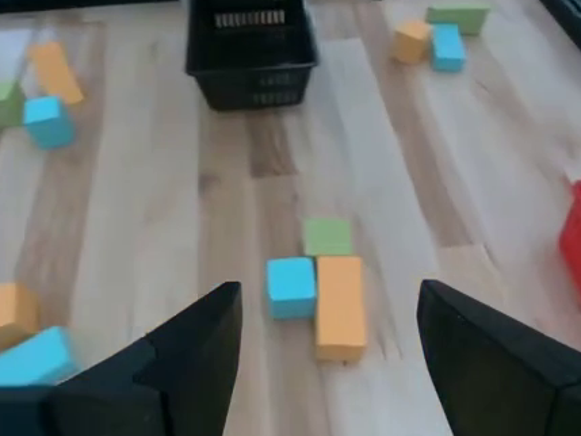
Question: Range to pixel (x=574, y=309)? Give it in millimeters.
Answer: 296 millimeters

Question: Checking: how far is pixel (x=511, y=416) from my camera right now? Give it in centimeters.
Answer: 6.7 centimeters

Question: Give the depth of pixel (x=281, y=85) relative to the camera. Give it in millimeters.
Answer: 392 millimeters

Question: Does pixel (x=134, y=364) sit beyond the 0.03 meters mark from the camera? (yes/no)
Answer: yes

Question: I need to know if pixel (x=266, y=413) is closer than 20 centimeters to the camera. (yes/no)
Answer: no

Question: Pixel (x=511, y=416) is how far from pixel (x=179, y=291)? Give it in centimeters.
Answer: 26.6 centimeters

